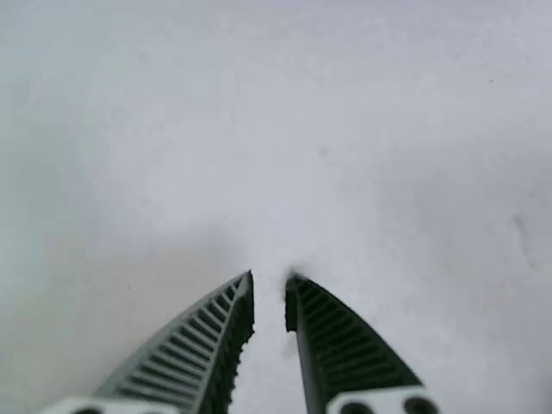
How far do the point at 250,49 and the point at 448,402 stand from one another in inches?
7.07

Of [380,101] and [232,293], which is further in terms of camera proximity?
[380,101]

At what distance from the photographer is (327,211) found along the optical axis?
0.572 ft

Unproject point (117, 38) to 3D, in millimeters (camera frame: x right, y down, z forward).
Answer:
(-74, -82, 197)

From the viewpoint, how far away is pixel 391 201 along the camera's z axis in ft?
0.582

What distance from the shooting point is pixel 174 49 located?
0.196 metres

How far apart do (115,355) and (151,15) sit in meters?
0.162

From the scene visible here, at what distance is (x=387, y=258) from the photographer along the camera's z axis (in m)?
0.170

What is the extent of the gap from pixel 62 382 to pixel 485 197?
19.4cm

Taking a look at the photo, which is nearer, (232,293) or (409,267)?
(232,293)

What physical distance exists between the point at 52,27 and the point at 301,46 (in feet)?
0.413

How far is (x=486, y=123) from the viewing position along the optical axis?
0.191m

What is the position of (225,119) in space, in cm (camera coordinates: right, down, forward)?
(-1.9, -3.9, 18.5)

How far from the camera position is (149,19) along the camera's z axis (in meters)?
0.201

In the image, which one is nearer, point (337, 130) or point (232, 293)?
point (232, 293)

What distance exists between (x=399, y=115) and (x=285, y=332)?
0.377ft

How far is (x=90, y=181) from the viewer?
0.571 ft

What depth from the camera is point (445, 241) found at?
17.3 cm

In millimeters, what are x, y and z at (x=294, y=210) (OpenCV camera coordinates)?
(12, 4, 174)

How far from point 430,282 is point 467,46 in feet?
0.411

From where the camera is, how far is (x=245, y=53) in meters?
0.197
